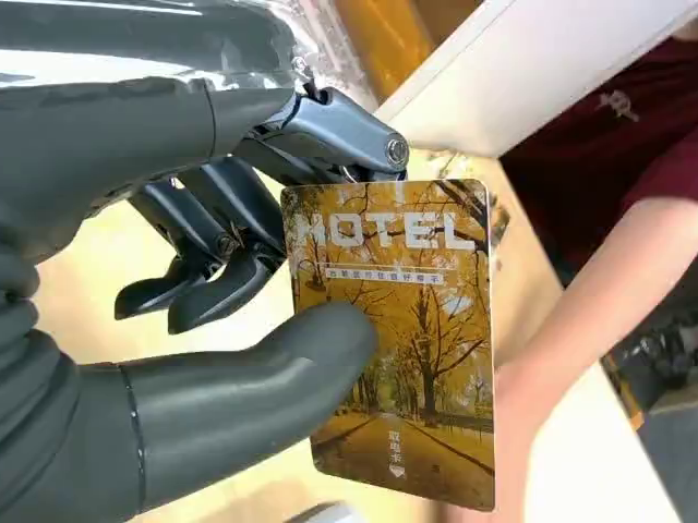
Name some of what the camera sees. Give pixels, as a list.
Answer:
- card [399,338]

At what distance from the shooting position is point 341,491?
223mm

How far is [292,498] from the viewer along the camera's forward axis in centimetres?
20.8

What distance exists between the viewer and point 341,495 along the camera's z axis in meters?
0.222

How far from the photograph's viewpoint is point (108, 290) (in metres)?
0.206

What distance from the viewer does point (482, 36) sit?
0.945ft

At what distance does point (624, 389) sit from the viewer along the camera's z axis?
6.326 feet

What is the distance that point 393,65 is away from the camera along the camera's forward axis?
37.6 cm

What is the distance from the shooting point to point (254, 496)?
0.200 m
